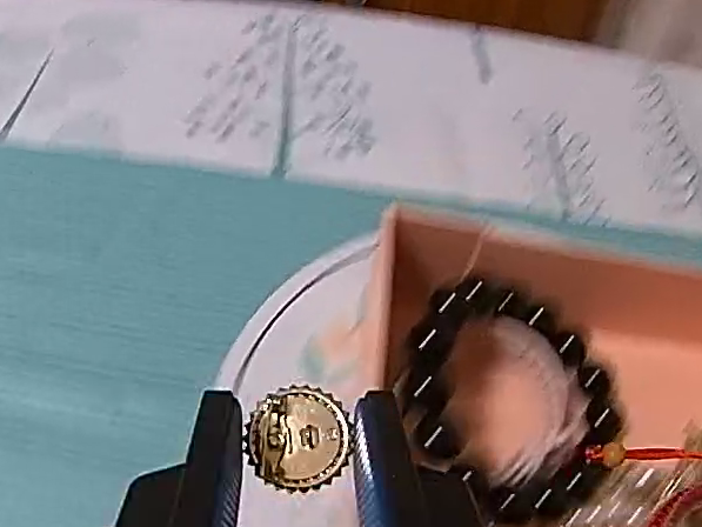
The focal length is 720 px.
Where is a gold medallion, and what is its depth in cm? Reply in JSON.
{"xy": [299, 435], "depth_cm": 12.6}
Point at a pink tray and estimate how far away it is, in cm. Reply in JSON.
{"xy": [697, 346], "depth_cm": 25.4}
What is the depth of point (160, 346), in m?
0.25
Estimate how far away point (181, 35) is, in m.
0.37
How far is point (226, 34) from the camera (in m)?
0.37
